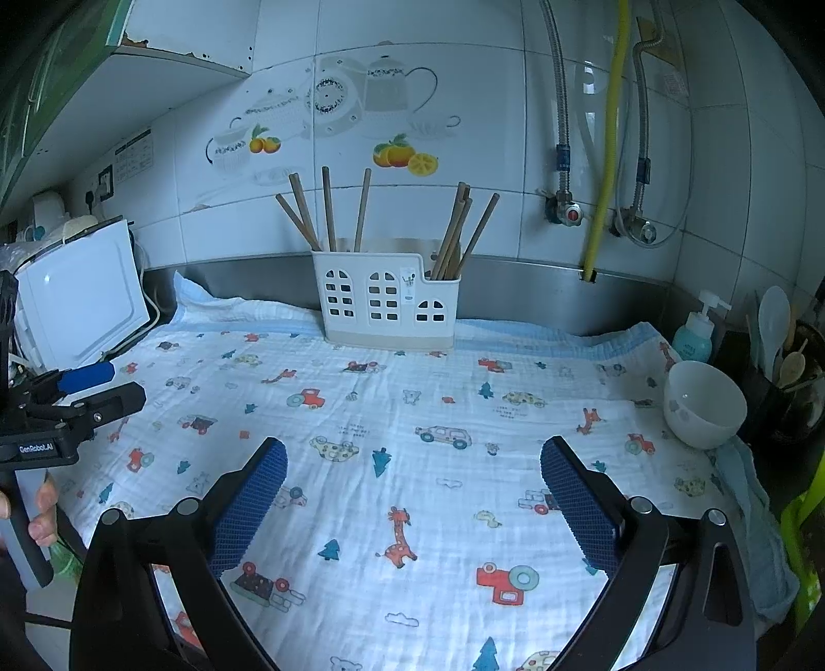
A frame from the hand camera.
For the white utensil holder, is its width over 300 mm?
No
Estimate the distance between the camera and the white utensil holder. Roughly is fine.
407 mm
